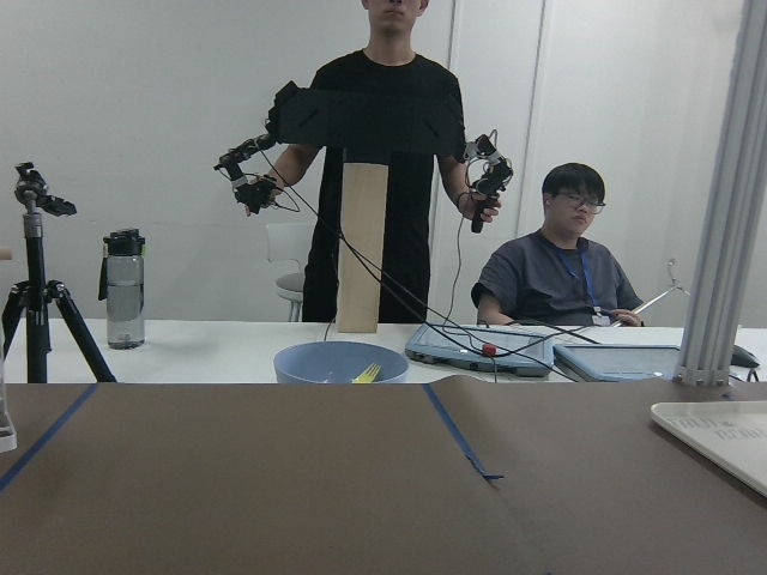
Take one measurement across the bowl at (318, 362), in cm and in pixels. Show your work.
Actual size ~ 19.6 cm
Edge pixels: (273, 362), (408, 362)
Apparent size = 408 - 273 = 135 px
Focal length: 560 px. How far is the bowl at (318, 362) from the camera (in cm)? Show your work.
Distance from the camera = focal length * actual size / apparent size = 560 * 19.6 / 135 = 81.3 cm
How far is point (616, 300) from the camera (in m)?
1.802
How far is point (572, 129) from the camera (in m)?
2.594
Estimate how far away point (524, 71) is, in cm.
250.4
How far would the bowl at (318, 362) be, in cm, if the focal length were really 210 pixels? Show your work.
Distance from the camera = focal length * actual size / apparent size = 210 * 19.6 / 135 = 30.5 cm
